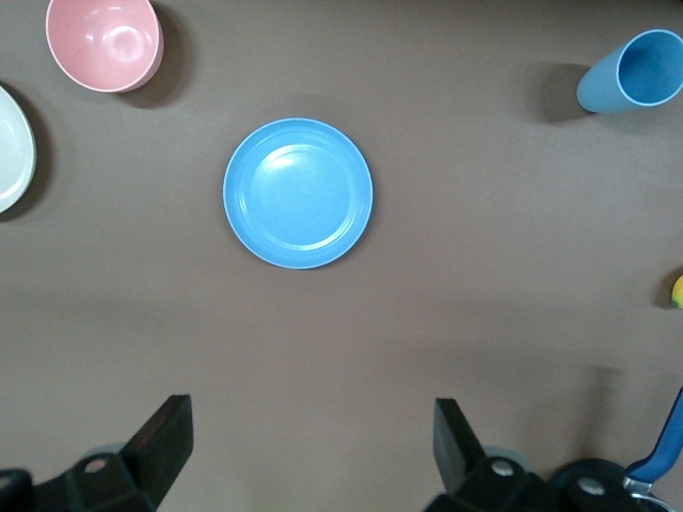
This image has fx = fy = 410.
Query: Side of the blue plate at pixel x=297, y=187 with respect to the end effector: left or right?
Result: Left.
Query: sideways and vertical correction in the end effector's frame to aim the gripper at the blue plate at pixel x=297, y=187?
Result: Left 4.9 cm; up 10.8 cm.
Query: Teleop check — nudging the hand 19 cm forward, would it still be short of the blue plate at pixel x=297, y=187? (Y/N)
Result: Y.
